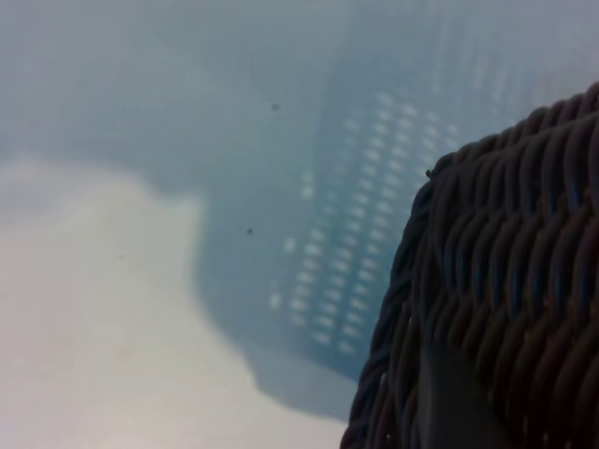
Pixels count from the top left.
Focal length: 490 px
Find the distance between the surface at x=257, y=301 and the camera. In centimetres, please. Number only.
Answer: 16.3
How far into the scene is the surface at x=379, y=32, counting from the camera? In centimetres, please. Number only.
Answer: 16.7
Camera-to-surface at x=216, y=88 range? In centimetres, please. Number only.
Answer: 15.2
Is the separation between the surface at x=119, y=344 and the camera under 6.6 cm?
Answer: no
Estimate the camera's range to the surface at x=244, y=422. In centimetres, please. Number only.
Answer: 16.6
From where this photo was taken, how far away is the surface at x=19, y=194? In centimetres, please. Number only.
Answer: 14.0
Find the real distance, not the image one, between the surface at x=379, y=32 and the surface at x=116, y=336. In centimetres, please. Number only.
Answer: 13.1
